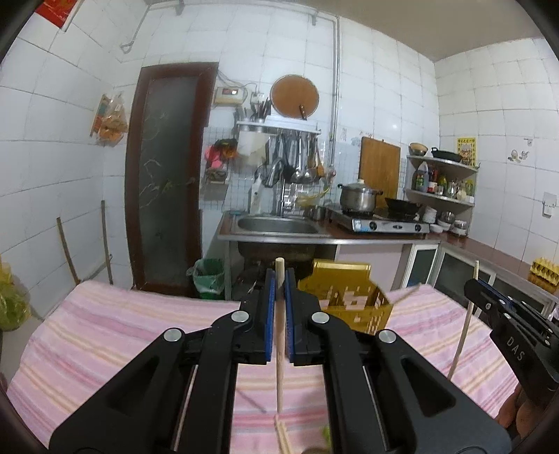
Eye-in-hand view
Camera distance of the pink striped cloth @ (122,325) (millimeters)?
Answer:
304 mm
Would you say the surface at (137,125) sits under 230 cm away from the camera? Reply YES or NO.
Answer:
YES
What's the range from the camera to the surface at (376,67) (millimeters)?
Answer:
1474 mm
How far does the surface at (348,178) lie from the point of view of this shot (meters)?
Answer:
1.65 m
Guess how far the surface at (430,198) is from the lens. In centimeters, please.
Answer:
174 cm
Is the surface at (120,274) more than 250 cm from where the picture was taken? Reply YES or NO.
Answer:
NO
